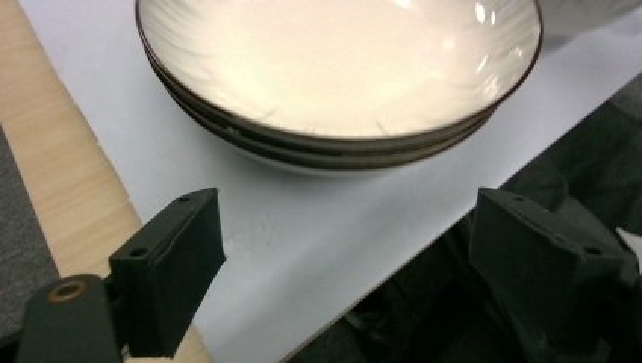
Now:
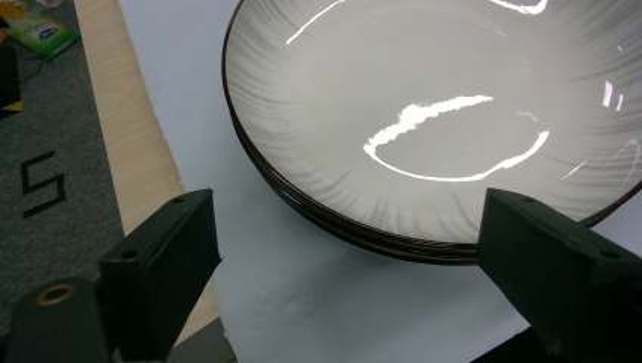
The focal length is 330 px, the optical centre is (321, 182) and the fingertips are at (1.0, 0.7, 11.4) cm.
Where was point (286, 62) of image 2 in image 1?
[202, 20]
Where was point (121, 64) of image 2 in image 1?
[13, 39]
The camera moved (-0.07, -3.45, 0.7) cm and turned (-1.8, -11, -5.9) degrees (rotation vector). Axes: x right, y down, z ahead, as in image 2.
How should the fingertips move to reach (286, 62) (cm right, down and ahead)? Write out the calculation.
In image 1: (202, 20)
Lens distortion: small
With the camera's turn undone = (202, 20) rotated by (1.8, 11, 5.9) degrees = (285, 6)
Parallax in y = 6 − 62 = -56 px
Pixels from centre = 6 − 182 = -176 px
Depth = (focal length × move down − pixels from centre × move ahead) / parallax = (330 × (-3.45) − (-176) × 0.7) / (-56) = (-1138.5 − (-123.2)) / (-56) = -1015.3 / (-56) = 18.1 cm
Right of the camera = (x − centre x) × depth / focal length = (286 − 321) × 18.1 / 330 = -1.9 cm
Down from the camera = (y − centre y) × depth / focal length = (62 − 182) × 18.1 / 330 = -6.6 cm
From the fingertips = (right, down, depth) − fingertips = (-1.9, -6.6, 18.1) − (1.0, 0.7, 11.4) = (-2.9, -7.3, 6.7) cm
Would the fingertips close on that exact spot? no
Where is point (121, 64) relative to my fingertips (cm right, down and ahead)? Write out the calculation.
In image 1: (13, 39)
Lens distortion: small
With the camera's turn undone = (13, 39) rotated by (1.8, 11, 5.9) degrees = (125, 23)
Parallax in y = 23 − 64 = -41 px
Pixels from centre = 23 − 182 = -159 px
Depth = (focal length × move down − pixels from centre × move ahead) / parallax = (330 × (-3.45) − (-159) × 0.7) / (-41) = (-1138.5 − (-111.3)) / (-41) = -1027.2 / (-41) = 25.1 cm
Right of the camera ≈ -15.3 cm
Down from the camera ≈ -9.1 cm
From the fingertips = (right, down, depth) − fingertips = (-15.3, -9.1, 25.1) − (1.0, 0.7, 11.4) = (-16.3, -9.8, 13.7) cm
Would the fingertips close on that exact spot? no
